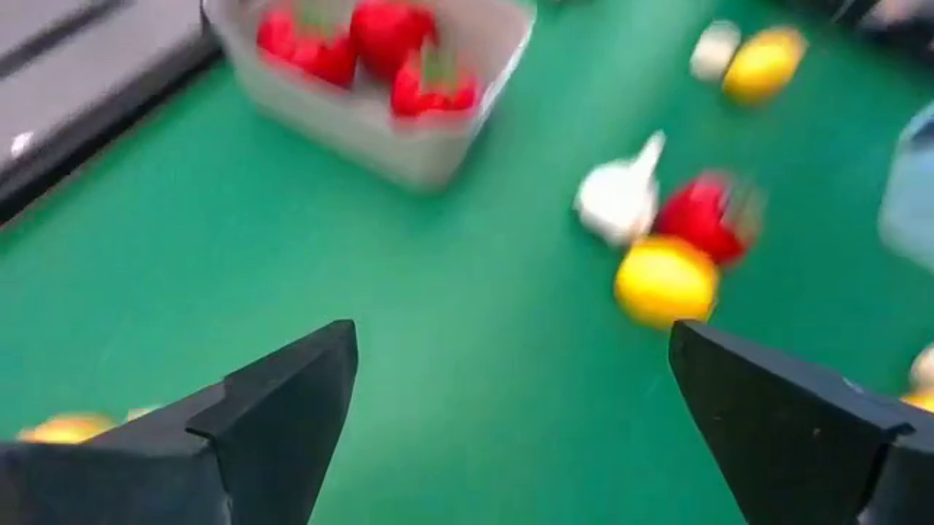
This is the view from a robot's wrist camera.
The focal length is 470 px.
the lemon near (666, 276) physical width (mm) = 66
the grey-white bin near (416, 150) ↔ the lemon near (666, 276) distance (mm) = 189
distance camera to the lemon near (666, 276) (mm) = 321
